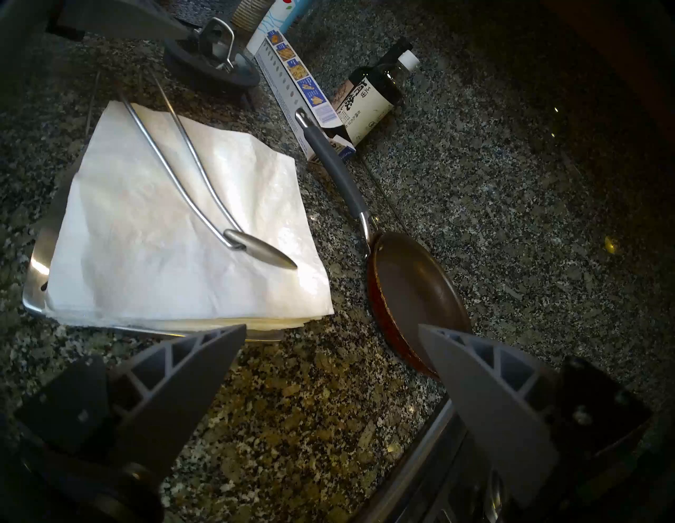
### Less than 4 inches from the camera: is that where the surface at (260,198) is? Return a boolean.
False

### Does the surface at (502,240) appear deeper in the image than the topmost thin white square napkin at pixel (152,233)? Return a boolean.
True

### quick q: the surface at (443,109) under 7 inches from the cam? Return a boolean.
False

### I'm wondering how far the surface at (283,191) is from the topmost thin white square napkin at pixel (152,233). In inches, please.
4.6

